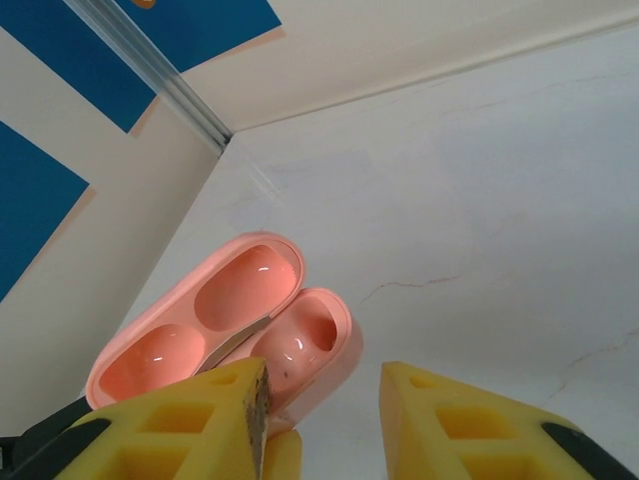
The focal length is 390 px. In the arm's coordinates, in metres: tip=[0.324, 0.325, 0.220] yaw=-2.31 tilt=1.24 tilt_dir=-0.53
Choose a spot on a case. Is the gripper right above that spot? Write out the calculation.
Case: pixel (334, 345)
Where the gripper would land: (323, 380)
Offset right in the picture ~ 0.005 m
Offset up in the picture ~ 0.006 m
Picture right, in the arm's axes = (cos(yaw), sin(yaw)) = (cos(-2.31), sin(-2.31)) = (-0.674, -0.739)
Picture up, in the arm's axes = (-sin(yaw), cos(yaw)) = (0.739, -0.674)
Move = offset right * picture right + offset up * picture up = 0.005 * (-0.674, -0.739) + 0.006 * (0.739, -0.674) = (0.001, -0.008) m
New position = tip + move = (0.324, 0.325) + (0.001, -0.008) = (0.325, 0.317) m
Length of the move = sqrt(0.001**2 + (-0.008)**2) = 0.008 m
Lined up (within 0.02 m)? 0.008 < 0.02, so yes
